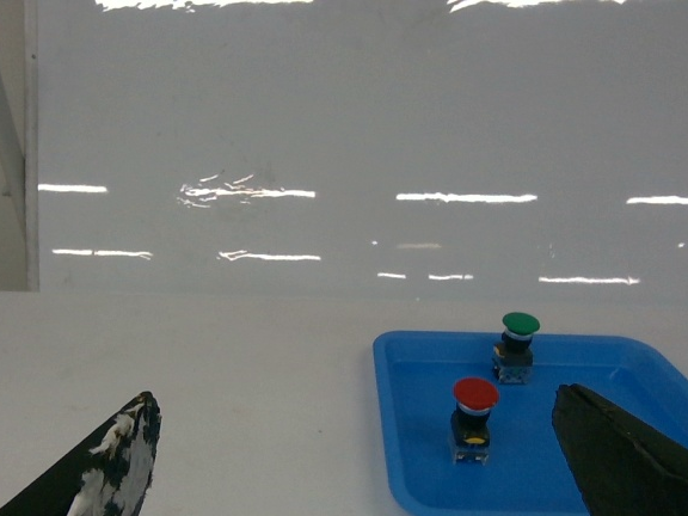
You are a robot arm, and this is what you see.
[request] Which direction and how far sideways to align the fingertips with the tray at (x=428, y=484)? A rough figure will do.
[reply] 9cm to the right, more or less.
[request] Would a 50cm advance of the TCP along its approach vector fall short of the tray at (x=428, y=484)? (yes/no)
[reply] no
